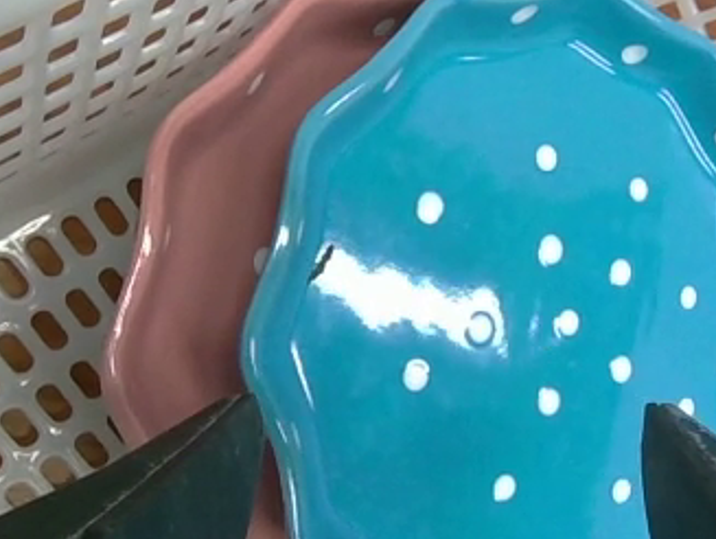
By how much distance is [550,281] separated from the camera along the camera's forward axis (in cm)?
24.2

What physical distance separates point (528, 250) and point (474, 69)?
0.053 metres

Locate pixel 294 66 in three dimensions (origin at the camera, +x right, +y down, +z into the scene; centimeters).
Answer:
(-1.5, -5.1, 21.9)

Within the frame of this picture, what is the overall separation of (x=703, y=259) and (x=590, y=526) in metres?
0.094

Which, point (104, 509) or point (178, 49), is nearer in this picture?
point (104, 509)

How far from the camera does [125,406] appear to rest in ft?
0.617

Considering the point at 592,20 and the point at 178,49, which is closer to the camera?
the point at 178,49

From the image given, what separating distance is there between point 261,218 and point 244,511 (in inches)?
3.37

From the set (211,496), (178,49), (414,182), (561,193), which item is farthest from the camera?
(561,193)

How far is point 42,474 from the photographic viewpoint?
225 mm

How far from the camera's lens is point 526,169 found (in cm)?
23.8

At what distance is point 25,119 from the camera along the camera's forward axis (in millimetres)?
175

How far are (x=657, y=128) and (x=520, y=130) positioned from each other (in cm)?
5.3

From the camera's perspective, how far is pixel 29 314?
0.224 meters

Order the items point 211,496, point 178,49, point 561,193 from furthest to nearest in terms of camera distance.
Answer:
1. point 561,193
2. point 178,49
3. point 211,496

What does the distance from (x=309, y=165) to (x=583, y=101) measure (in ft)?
0.310

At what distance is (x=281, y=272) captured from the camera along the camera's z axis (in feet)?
0.639

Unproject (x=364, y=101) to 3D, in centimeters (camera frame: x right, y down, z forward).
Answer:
(0.2, -4.0, 20.6)

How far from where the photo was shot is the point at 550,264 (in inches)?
9.54

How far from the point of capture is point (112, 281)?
0.769 ft

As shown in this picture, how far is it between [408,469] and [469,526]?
0.026 metres

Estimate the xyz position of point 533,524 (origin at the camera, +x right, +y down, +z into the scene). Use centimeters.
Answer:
(5.0, 7.3, 23.8)

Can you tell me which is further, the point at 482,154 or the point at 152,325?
the point at 482,154
